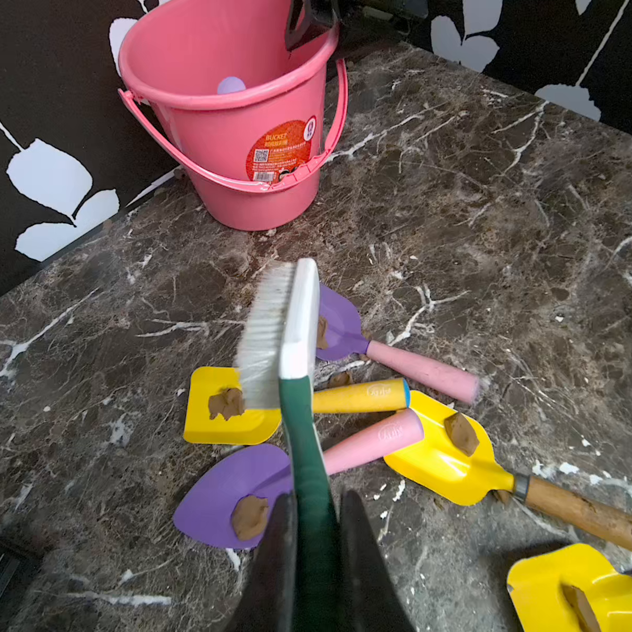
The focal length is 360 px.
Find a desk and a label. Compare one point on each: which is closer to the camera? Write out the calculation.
Desk: pixel (579, 273), depth ≈ 39.0 cm
Label: pixel (281, 149), depth ≈ 34.9 cm
Compare the depths: 34.9 < 39.0
Closer to the camera: label
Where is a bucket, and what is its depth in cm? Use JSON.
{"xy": [229, 125], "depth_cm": 31.3}
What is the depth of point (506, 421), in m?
0.32
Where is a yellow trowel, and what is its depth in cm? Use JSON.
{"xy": [218, 433], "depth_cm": 32.0}
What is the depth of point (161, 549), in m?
0.29
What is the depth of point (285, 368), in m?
0.12
